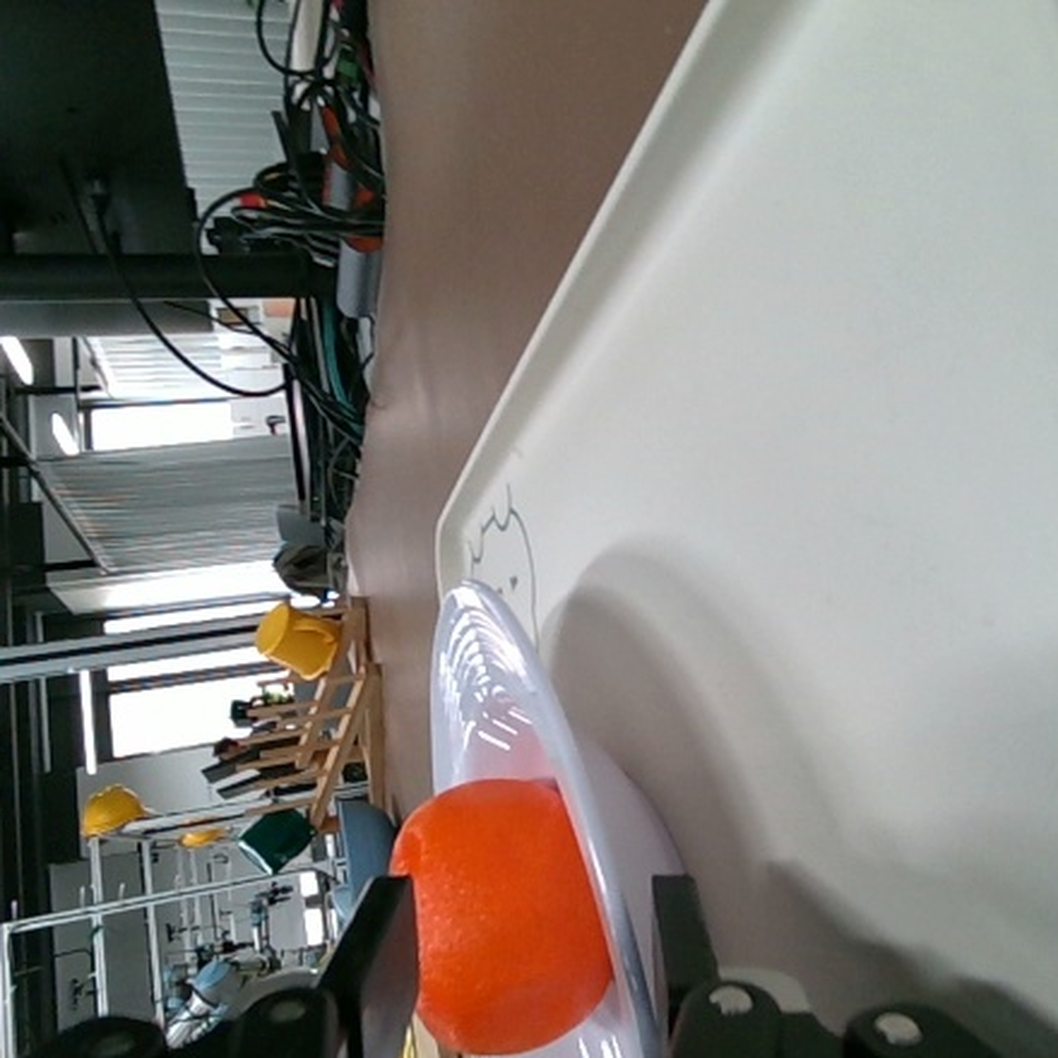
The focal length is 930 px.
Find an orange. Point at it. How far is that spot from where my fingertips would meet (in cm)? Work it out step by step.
Where the fingertips would meet: pixel (531, 919), depth ≈ 16.4 cm
Orange: pixel (508, 926), depth ≈ 22.6 cm
Forward = object depth - fingertip depth = 22.6 - 16.4 = 6.2 cm
Right of the fingertips ≈ -1.0 cm
Down from the fingertips ≈ 2.5 cm
Total distance = sqrt(forward^2 + right^2 + down^2) = sqrt(6.2^2 + (-1.0)^2 + 2.5^2) = 6.8 cm
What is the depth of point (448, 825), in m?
0.244
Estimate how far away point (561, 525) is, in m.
0.280
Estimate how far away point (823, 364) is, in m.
0.139
